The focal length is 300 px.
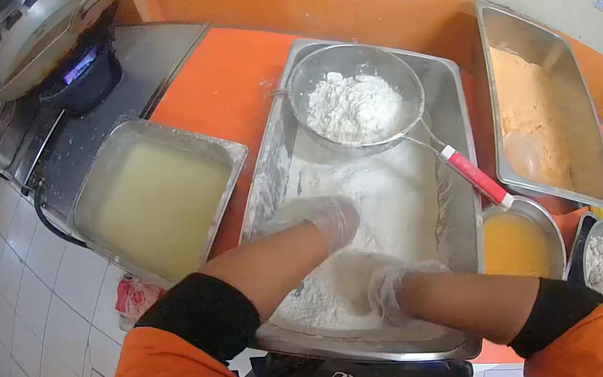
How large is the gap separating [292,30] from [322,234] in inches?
32.37

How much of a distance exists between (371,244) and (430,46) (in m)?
0.71

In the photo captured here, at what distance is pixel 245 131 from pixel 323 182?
0.21 m

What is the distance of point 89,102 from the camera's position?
2.192 feet

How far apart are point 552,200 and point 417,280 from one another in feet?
1.16

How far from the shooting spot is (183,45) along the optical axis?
795 mm

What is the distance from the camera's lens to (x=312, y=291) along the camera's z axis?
474 millimetres

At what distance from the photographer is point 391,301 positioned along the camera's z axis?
326 mm

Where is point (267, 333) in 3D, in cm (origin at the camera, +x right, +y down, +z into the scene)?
(-5.4, 21.7, 41.5)

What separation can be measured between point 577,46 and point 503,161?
0.56 metres

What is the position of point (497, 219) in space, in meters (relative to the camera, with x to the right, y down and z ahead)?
(0.360, 0.066, 0.477)

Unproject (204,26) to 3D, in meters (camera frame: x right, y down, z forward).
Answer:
(-0.298, -0.473, 0.775)

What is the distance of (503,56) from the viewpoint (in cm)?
65.2

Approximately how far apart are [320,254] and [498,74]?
0.69m

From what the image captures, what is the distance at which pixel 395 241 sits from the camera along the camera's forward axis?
504mm

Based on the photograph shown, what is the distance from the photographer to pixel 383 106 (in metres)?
0.48

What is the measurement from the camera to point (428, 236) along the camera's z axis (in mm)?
497

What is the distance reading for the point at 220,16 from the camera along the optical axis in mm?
932
